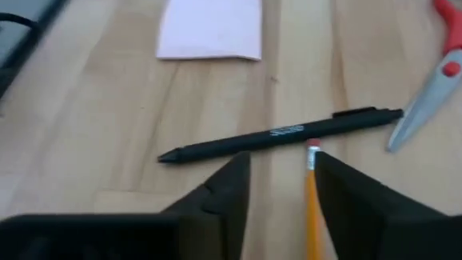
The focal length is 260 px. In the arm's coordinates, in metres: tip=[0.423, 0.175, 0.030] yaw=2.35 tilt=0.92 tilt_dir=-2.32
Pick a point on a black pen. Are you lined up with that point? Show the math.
Black pen: pixel (280, 135)
Spot straight below the gripper: (279, 187)
Offset right in the image ~ 0.001 m
Offset up in the image ~ 0.028 m
Image right, in the arm's axes = (cos(yaw), sin(yaw)) = (cos(2.35), sin(2.35)) = (-0.703, 0.711)
Image up, in the arm's axes = (-sin(yaw), cos(yaw)) = (-0.711, -0.703)
Move = offset right * image right + offset up * image up = 0.001 * (-0.703, 0.711) + 0.028 * (-0.711, -0.703) = (-0.021, -0.019) m
Target = tip + move = (0.423, 0.175) + (-0.021, -0.019) = (0.402, 0.156) m
Distance to move = sqrt((-0.021)**2 + (-0.019)**2) = 0.028 m
Lined up (within 0.02 m)? 0.028 >= 0.02, so no
